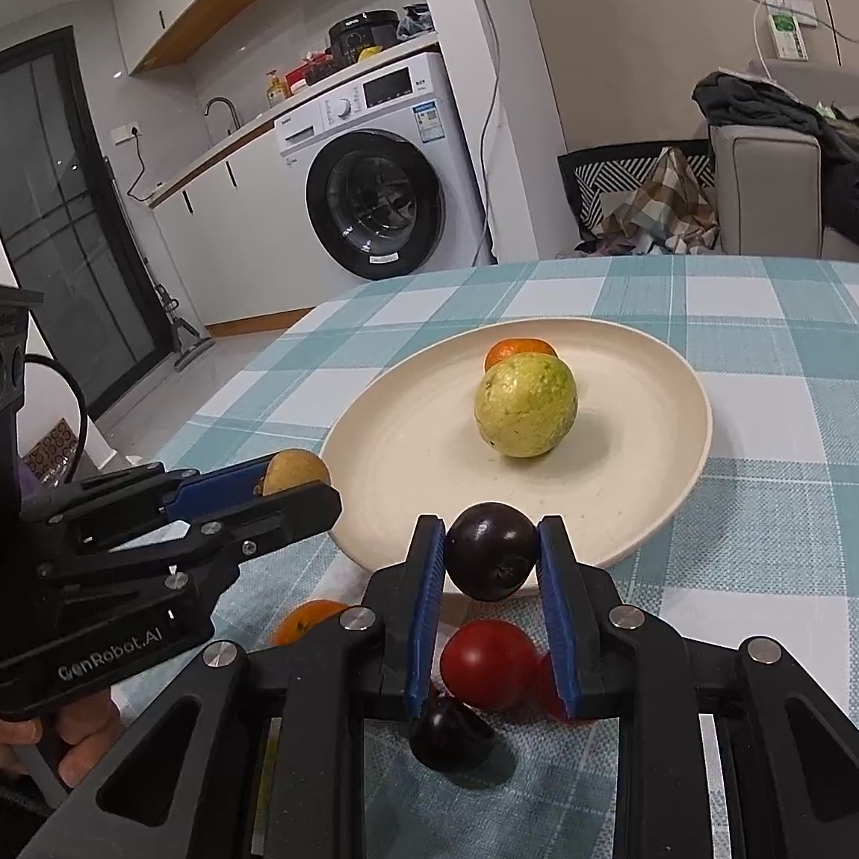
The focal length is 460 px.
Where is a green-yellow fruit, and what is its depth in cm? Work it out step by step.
Location: (526, 400)
Edge pixels: (525, 352), (525, 456)
Span in pixels = 456 - 352 = 104 px
Real span: about 4.7 cm
Depth = focal length * real span / span in pixels = 460 * 4.7 / 104 = 20.8 cm
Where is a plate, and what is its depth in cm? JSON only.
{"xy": [406, 451], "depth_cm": 25.4}
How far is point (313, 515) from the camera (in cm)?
15.0
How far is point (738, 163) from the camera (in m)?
0.659
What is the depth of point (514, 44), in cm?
97.7
